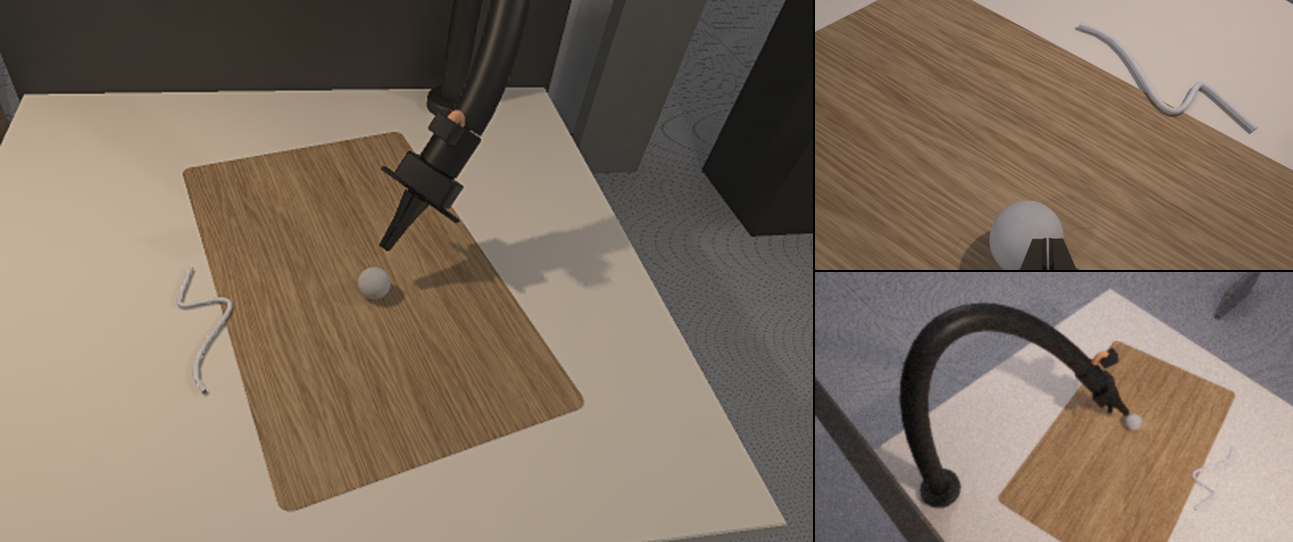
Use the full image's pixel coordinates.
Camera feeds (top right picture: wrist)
How far away does the ball at (x=1021, y=231) sit from the point where this was shot?
184 millimeters
On which side, left or right, of the fingers is the ball at (x=1021, y=231)?
Left
